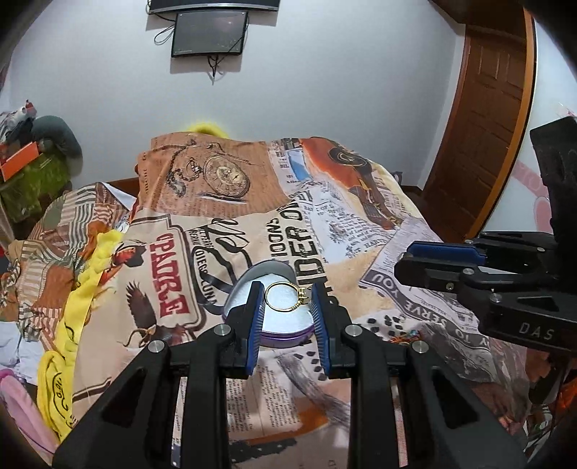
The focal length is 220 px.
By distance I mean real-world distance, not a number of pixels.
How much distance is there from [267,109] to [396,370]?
1.440 meters

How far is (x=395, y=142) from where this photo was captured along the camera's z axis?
5.440 feet

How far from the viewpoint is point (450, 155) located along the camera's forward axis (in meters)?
1.595

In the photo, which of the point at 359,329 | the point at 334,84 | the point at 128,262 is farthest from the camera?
the point at 334,84

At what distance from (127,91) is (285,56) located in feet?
3.185

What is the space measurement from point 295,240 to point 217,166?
0.324m

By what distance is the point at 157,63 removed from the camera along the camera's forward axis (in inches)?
31.76

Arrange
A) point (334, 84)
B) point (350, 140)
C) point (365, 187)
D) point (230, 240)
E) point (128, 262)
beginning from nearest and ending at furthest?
1. point (128, 262)
2. point (230, 240)
3. point (365, 187)
4. point (334, 84)
5. point (350, 140)

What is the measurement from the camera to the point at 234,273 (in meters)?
0.276

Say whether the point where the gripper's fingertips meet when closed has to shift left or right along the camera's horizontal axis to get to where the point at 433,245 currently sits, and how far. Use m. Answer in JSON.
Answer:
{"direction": "right", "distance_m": 0.101}

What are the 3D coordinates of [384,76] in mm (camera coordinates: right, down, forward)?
(715, -1166, 1240)

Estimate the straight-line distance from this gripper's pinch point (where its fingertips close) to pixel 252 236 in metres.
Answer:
0.234

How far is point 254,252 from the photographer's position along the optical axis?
0.307 metres

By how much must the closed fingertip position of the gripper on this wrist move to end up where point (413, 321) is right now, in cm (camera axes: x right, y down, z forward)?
(14.7, 7.1, 8.7)

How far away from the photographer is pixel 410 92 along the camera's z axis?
4.462ft

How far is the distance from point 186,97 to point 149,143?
14.34 inches

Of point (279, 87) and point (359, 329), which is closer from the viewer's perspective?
point (359, 329)

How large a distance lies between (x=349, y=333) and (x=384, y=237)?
30.6 cm

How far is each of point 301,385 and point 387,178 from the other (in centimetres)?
70.7

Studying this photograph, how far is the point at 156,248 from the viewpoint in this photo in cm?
27.0

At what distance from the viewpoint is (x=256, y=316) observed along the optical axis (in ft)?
0.301

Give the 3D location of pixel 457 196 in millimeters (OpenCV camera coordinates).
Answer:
(1550, -335, 1599)

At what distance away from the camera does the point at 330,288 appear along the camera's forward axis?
0.936 feet

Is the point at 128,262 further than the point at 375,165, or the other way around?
the point at 375,165

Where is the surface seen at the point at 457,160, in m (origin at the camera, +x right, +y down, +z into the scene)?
(1.554, -0.663, 1.528)

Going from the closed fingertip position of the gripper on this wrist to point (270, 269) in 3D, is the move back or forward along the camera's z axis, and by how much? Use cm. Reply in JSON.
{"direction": "forward", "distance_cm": 13.9}

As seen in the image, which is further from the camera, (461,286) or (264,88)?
(264,88)
